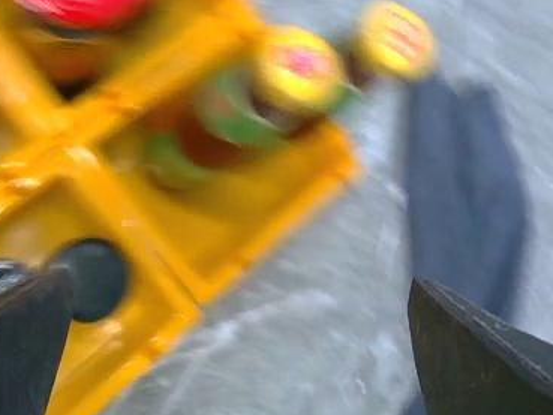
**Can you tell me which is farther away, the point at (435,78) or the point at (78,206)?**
the point at (435,78)

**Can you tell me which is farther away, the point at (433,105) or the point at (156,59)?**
the point at (433,105)

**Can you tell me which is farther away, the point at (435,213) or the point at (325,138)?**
the point at (435,213)

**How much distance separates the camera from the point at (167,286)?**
32.0 cm

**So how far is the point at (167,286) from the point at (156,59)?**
12.9 cm

